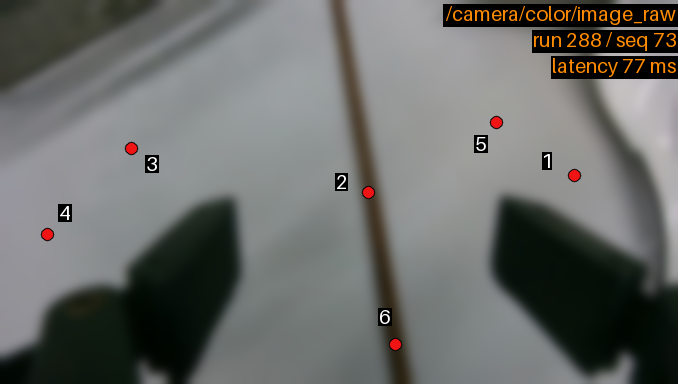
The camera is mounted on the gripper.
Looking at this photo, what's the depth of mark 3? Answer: 14.3 cm.
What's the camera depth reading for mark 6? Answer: 14.4 cm.
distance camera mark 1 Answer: 16.0 cm.
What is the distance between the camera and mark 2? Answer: 15.0 cm.
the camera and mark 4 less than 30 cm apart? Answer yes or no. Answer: Yes.
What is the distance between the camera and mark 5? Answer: 15.9 cm.
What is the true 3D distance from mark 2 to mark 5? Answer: 6.9 cm.
